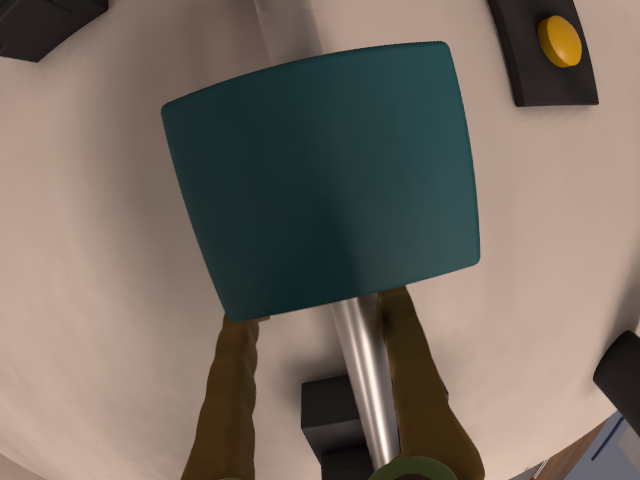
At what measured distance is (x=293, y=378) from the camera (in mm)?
205

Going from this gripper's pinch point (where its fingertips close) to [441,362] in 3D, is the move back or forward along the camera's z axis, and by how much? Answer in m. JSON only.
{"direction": "forward", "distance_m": 0.034}

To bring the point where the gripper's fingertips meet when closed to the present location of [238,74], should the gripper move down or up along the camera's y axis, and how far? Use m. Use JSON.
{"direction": "up", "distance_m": 0.107}

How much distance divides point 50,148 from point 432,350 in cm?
32.7

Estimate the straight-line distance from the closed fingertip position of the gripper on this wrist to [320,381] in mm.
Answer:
96

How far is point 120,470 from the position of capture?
27.3 cm

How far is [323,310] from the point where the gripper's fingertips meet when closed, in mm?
34

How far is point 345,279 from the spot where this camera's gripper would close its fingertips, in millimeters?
114

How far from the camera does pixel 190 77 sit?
14.0 centimetres

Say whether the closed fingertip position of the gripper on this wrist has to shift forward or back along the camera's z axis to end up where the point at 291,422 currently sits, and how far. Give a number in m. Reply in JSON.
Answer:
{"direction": "forward", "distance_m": 0.050}

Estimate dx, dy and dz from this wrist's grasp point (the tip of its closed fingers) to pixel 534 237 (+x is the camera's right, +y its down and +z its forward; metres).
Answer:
(0.163, -0.017, 0.005)

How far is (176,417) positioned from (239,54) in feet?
0.985

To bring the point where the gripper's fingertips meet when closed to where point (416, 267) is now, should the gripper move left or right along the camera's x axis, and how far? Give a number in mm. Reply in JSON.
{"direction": "right", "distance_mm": 24}

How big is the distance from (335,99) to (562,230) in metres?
0.229

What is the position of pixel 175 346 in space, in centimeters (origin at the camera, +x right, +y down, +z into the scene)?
(-11.0, 8.1, 19.4)

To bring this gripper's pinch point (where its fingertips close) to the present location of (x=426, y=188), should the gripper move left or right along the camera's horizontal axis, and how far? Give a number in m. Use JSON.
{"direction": "right", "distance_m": 0.025}

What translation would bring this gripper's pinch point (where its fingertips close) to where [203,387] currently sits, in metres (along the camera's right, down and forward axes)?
(-0.092, 0.106, 0.035)

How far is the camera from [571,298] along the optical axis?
19.8 centimetres

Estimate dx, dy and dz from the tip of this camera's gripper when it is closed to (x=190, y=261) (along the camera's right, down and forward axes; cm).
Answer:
(-7.8, -0.1, 0.1)

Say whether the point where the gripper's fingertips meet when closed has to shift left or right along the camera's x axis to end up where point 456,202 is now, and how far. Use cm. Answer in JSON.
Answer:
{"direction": "right", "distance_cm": 3.2}
